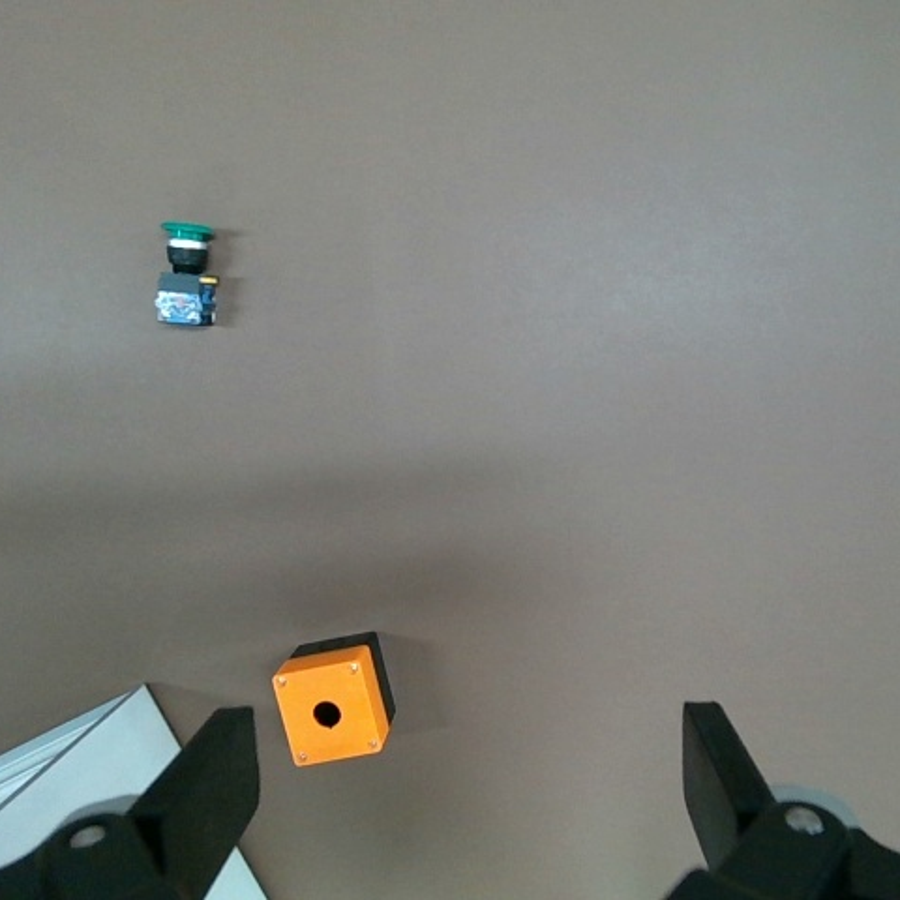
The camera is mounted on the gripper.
How far laterally do the gripper fingers have to travel to be aligned with the orange box near <332, 689>? Left 131 mm.
Find the distance between the orange box near <332, 689> and the camera. About 566 mm.
